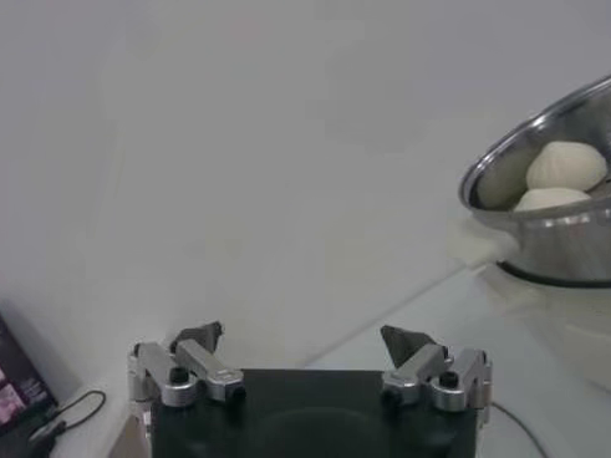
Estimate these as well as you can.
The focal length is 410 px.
distance from camera to the point at (x=283, y=334)? I need it in inches. A rough figure will do. Leave out the unit. 30
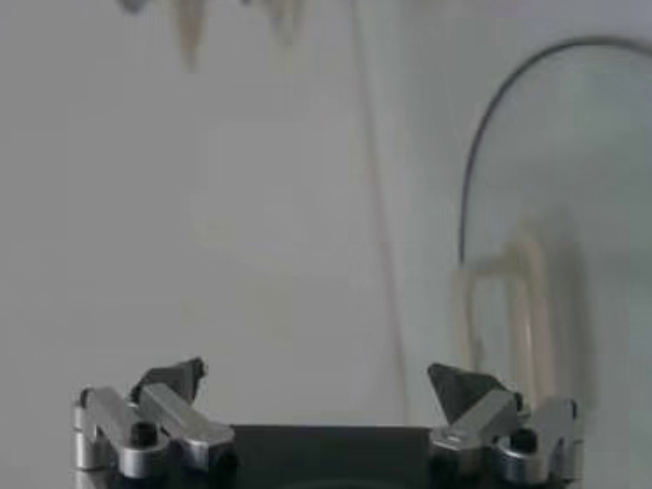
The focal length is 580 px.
distance from camera to the point at (x=172, y=193)? I need it in inches. A rough figure will do. Leave out the unit. 24
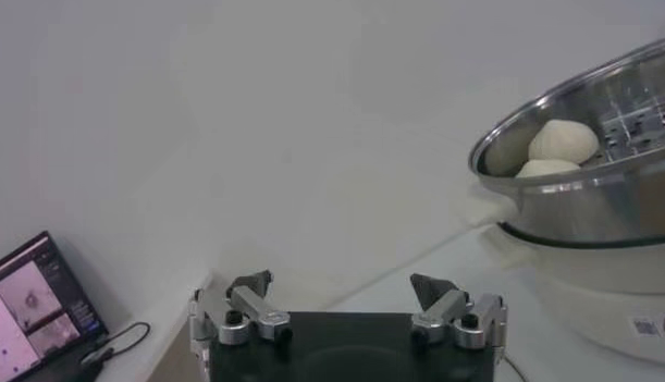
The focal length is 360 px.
distance from camera to the point at (x=360, y=39)? I need it in inches. A rough figure will do. Leave out the unit. 26
